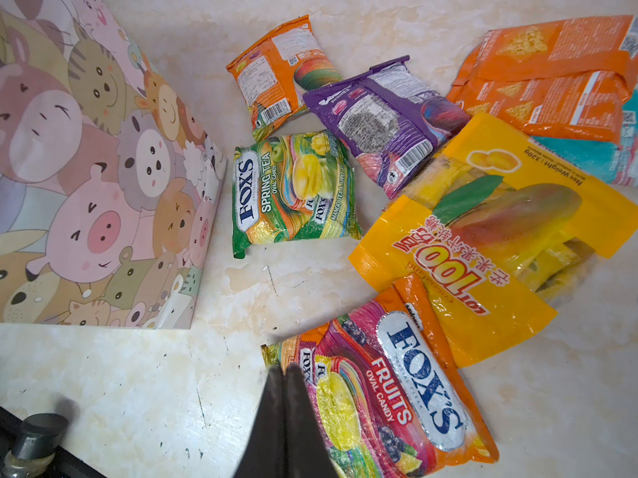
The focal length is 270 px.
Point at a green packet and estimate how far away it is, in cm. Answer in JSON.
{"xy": [293, 200], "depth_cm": 28.3}
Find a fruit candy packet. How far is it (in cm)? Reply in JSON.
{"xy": [381, 110], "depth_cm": 27.6}
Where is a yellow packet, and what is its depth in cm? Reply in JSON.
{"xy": [522, 218], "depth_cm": 20.2}
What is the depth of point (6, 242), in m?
0.133
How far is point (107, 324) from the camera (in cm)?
20.3
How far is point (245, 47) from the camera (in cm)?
42.6
